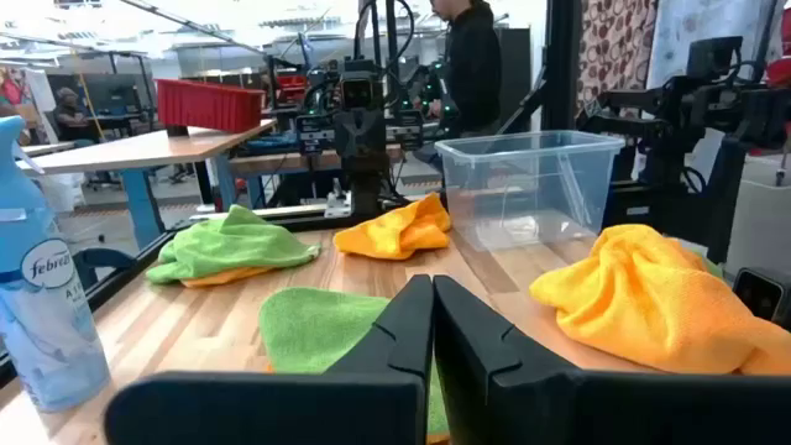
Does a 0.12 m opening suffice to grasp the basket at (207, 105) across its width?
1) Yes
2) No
2
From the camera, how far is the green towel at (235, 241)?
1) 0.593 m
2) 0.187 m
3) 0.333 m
1
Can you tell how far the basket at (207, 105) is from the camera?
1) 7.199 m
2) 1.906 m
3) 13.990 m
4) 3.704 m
2
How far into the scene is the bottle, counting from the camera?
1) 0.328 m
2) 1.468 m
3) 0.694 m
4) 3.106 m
1
